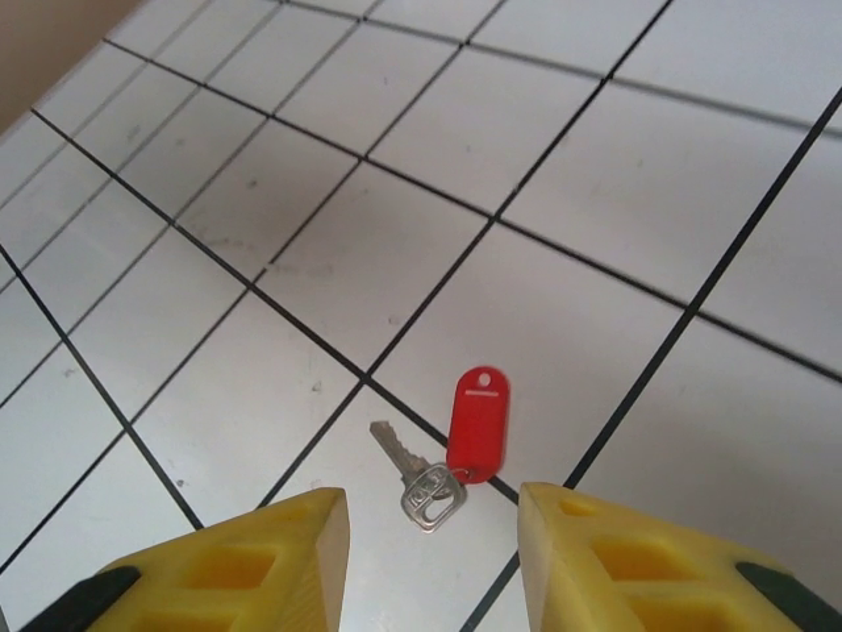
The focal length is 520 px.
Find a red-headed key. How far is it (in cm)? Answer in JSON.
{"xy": [480, 404], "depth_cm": 21.5}
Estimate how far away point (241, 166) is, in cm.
34.9
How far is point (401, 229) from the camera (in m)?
0.28
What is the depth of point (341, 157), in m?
0.32
